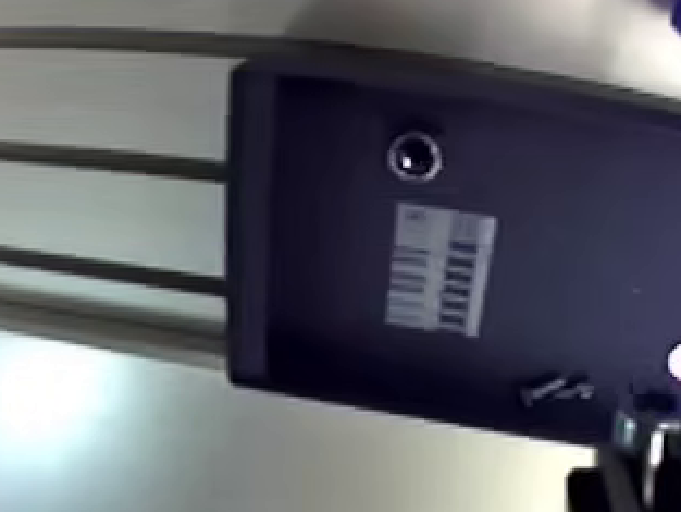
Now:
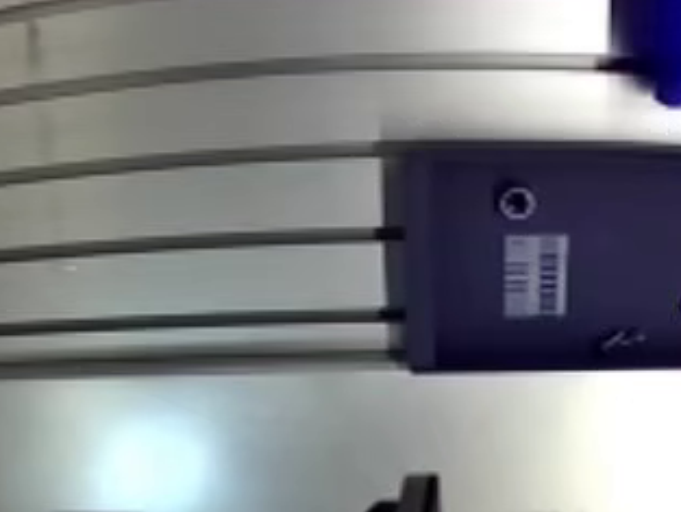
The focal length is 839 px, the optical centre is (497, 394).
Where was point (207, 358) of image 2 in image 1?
[3, 306]
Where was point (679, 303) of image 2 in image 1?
[663, 354]
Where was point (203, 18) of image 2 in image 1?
out of view
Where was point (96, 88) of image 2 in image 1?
out of view
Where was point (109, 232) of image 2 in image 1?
out of view
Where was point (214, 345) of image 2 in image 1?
[11, 290]
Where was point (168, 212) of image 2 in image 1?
out of view
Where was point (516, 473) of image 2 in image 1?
out of view
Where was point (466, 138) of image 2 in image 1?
[359, 44]
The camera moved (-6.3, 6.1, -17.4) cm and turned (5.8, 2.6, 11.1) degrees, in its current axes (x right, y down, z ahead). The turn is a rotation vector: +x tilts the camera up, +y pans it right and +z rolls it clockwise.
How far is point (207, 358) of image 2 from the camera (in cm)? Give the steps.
In image 1: (3, 306)
Lens distortion: too large to triangulate
Depth by eye ≈ 50.0 cm
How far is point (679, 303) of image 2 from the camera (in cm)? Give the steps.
In image 1: (663, 354)
Lens distortion: small
Without the rotation = (663, 354) rotated by (-5.8, -2.6, -11.1) degrees = (621, 411)
Shift in y = 411 - 303 = 108 px
Pixels from centre = 411 - 394 = 17 px
Depth = (focal length · move down - pixels from centre · move ahead) / shift = (839 · 6.1 - 17 · (-17.4)) / 108 = (5117.9 - (-295.8)) / 108 = 5413.7 / 108 = 50.1 cm
